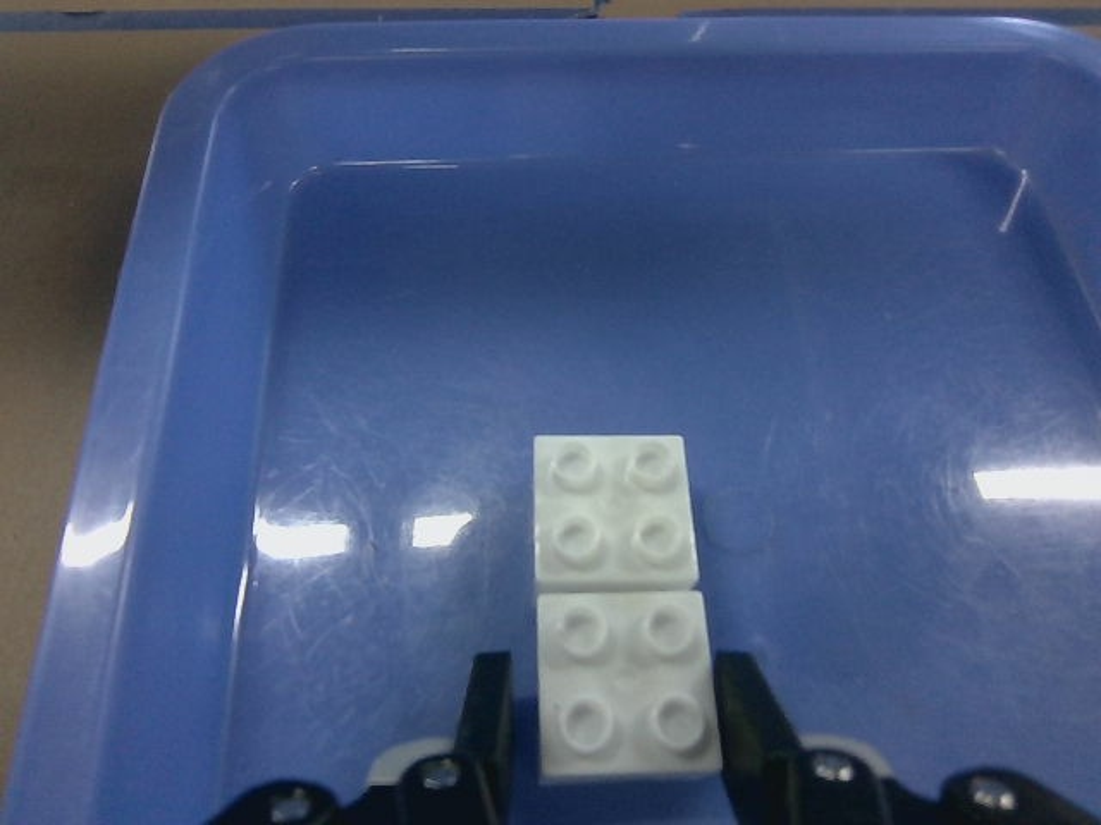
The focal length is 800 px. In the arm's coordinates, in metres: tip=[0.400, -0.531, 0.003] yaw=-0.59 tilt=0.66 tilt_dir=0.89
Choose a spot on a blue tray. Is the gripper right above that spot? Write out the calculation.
Blue tray: pixel (797, 244)
Spot straight below the gripper: (613, 702)
Offset right in the picture ≈ 0.057 m
Offset up in the picture ≈ 0.120 m
Picture right, in the arm's axes = (cos(yaw), sin(yaw)) = (cos(-0.59), sin(-0.59)) = (0.831, -0.556)
Picture up, in the arm's axes = (-sin(yaw), cos(yaw)) = (0.556, 0.831)
Move = offset right · picture right + offset up · picture up = 0.057 · (0.831, -0.556) + 0.120 · (0.556, 0.831) = (0.114, 0.068) m
Goal = tip + move = (0.400, -0.531) + (0.114, 0.068) = (0.514, -0.463) m
Length of the move = √(0.114² + 0.068²) = 0.133 m
Lined up (within 0.02 m)? 0.133 ≥ 0.02, so no
